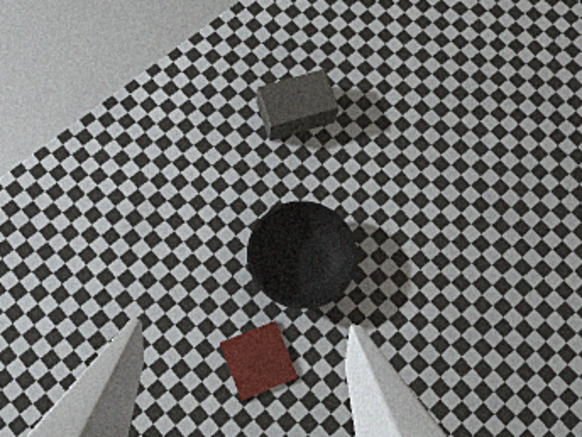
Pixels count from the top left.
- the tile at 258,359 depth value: 43.5 cm
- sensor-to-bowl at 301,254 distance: 46.1 cm
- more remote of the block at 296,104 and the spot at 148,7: the spot at 148,7
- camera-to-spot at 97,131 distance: 48.2 cm
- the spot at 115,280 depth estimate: 44.8 cm
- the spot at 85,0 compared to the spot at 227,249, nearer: the spot at 227,249
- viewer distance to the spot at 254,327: 44.6 cm
